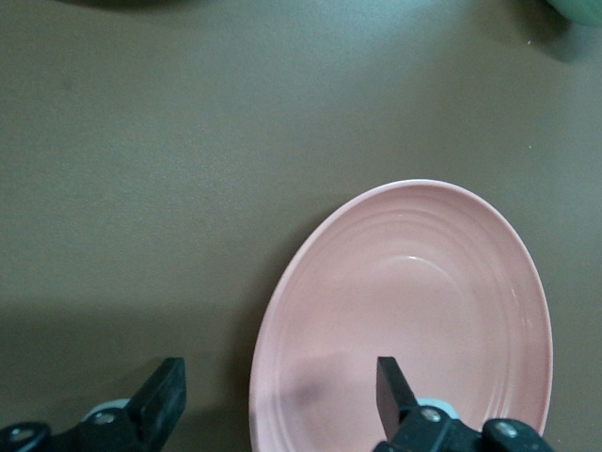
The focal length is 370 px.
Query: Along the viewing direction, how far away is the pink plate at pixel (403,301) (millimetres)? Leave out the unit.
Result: 208
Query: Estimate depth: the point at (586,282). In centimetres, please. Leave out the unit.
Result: 29.1
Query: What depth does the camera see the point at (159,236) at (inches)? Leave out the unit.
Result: 6.2
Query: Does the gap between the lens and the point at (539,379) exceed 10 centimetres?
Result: yes
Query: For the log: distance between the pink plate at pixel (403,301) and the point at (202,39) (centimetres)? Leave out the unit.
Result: 17.2
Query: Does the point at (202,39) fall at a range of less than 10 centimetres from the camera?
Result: no
